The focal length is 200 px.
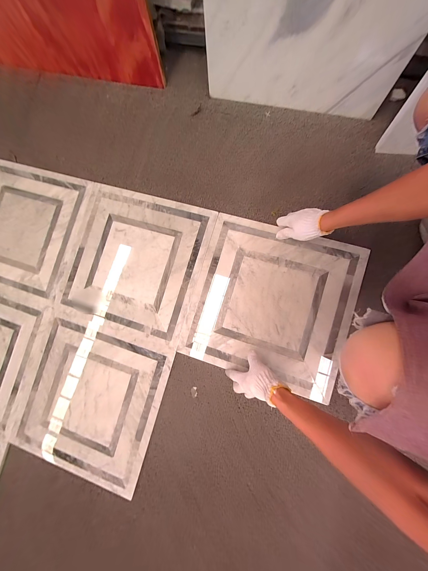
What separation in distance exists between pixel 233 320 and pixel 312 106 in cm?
61.3

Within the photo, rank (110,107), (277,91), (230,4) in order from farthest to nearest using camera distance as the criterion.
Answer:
1. (110,107)
2. (277,91)
3. (230,4)

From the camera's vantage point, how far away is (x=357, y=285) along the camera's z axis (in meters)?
0.491

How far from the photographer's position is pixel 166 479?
51.9cm

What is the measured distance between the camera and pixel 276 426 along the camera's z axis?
0.501 meters

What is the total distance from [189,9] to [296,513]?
1313 mm

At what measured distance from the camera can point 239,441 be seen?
50.8 cm

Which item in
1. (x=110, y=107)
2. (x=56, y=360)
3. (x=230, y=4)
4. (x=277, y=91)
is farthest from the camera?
(x=110, y=107)

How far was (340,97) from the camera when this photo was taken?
0.497 metres

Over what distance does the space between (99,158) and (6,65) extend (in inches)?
21.77

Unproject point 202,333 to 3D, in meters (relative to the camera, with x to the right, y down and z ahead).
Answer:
(-0.032, 0.130, 0.531)

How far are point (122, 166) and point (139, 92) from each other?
24.4 centimetres

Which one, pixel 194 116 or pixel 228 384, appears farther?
pixel 194 116

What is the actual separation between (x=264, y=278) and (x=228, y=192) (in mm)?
264

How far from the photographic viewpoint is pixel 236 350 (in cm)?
51.5

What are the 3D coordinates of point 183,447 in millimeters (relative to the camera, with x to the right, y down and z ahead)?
(-80, 427, 523)

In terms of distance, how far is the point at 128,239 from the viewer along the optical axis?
1.899 ft

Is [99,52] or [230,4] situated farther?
[99,52]

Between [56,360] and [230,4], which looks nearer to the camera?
[230,4]

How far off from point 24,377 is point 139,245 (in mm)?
520

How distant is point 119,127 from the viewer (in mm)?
637

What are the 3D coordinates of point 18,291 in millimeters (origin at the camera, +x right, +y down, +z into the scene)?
(-609, 20, 615)

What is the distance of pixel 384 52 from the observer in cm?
41.2
